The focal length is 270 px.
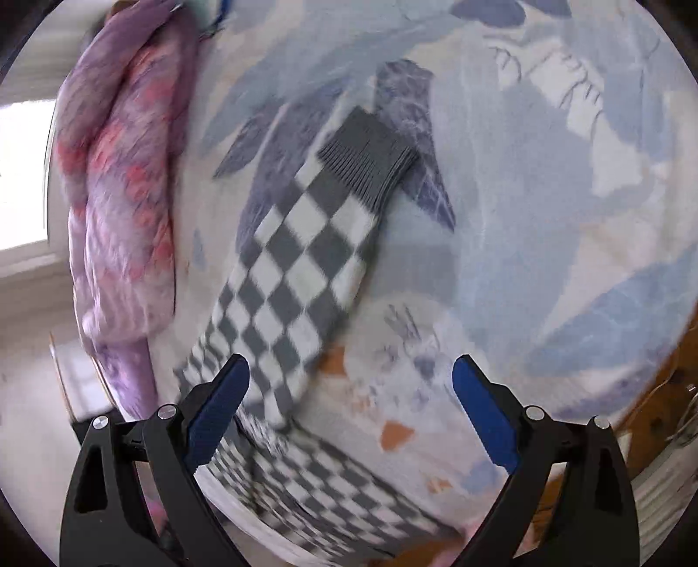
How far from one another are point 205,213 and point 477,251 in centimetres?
39.0

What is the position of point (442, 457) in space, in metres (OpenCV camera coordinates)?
(0.113, 0.211, 0.252)

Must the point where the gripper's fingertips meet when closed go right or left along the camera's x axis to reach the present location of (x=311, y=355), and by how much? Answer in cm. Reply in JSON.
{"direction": "left", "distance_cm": 4.4}

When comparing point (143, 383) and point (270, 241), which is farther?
point (143, 383)

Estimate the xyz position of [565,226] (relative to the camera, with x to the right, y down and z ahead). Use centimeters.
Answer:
(18.2, -4.5, 16.4)

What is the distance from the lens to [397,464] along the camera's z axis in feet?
0.939

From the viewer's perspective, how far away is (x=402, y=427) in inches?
10.72

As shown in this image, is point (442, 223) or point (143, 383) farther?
point (143, 383)

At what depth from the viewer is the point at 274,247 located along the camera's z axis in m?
0.309

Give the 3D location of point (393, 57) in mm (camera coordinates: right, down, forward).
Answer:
(47, -228, 199)

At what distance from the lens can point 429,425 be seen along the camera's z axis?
9.96 inches

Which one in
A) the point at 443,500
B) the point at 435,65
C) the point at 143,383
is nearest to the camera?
the point at 435,65

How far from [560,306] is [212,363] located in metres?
0.535

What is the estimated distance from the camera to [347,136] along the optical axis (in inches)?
9.39

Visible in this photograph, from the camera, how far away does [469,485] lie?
241 mm

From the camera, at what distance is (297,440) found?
13.88 inches

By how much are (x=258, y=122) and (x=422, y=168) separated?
0.229 metres

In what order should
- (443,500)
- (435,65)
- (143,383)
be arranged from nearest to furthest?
(435,65), (443,500), (143,383)

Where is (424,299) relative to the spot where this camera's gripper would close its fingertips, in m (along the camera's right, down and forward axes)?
(0.071, -0.019, 0.112)

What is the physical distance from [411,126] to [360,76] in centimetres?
8.6

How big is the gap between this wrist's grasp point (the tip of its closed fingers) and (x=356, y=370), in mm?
172

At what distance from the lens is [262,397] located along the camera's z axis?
0.366 m

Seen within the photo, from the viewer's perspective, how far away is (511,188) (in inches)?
7.17

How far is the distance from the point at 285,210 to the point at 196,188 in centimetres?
22.2

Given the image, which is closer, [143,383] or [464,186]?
[464,186]

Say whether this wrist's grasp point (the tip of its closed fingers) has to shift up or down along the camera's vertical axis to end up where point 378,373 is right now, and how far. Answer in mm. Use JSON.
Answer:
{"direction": "down", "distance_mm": 64}

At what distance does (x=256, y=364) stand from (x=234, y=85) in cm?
43.6
